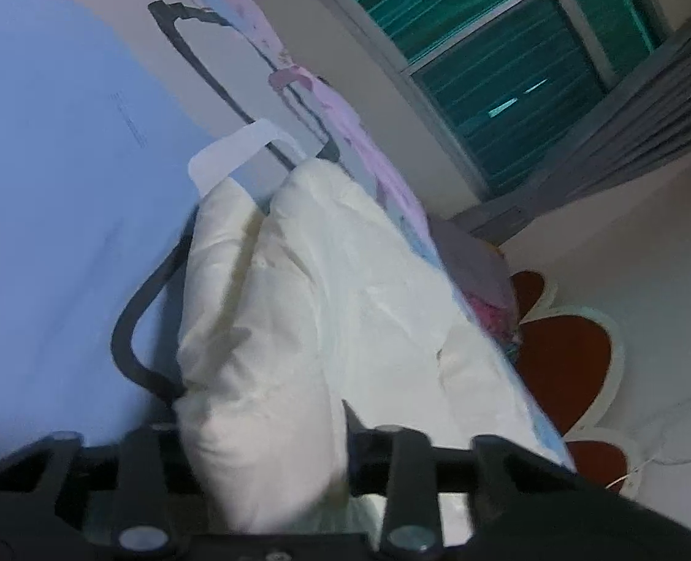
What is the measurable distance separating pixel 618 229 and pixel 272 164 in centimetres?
223.8

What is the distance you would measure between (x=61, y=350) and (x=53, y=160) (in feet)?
0.278

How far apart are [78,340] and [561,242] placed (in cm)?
240.3

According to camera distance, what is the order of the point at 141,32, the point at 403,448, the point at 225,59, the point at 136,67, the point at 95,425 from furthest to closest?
the point at 225,59, the point at 141,32, the point at 136,67, the point at 95,425, the point at 403,448

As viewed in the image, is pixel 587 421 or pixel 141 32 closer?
pixel 141 32

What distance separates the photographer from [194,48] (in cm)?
36.0

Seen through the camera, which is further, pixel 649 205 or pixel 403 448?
pixel 649 205

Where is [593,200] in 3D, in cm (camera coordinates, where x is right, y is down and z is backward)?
(129.2, -41.3, -207.4)

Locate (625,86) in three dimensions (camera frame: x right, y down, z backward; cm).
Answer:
(137.1, -92.1, -173.2)

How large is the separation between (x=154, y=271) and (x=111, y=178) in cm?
5.0

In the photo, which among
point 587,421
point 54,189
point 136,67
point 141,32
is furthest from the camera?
point 587,421

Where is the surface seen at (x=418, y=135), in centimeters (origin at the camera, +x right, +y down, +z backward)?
(34.1, -65.5, -197.6)

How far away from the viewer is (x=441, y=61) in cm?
184.3

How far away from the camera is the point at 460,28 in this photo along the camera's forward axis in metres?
1.759

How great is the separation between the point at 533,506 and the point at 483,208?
85.82 inches

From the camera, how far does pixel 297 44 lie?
1.732 meters

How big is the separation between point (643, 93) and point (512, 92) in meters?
0.688

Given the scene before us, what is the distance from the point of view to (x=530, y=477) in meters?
0.082

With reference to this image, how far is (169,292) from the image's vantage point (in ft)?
0.589

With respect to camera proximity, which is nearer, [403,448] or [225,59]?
[403,448]

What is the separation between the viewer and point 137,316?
157mm

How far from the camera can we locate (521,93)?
190.3 cm

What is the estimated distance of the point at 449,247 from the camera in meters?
1.836
